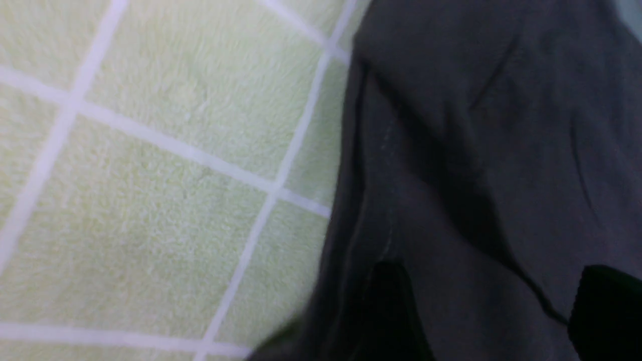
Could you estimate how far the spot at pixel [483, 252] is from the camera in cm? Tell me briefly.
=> 15.6cm from the camera.
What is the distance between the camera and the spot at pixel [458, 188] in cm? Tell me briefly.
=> Looks like 14.0cm.
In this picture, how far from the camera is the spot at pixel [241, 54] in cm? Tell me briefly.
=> 9.5cm.
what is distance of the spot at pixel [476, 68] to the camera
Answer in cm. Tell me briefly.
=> About 14.1cm.
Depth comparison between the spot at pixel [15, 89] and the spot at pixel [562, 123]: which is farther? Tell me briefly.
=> The spot at pixel [562, 123] is farther.
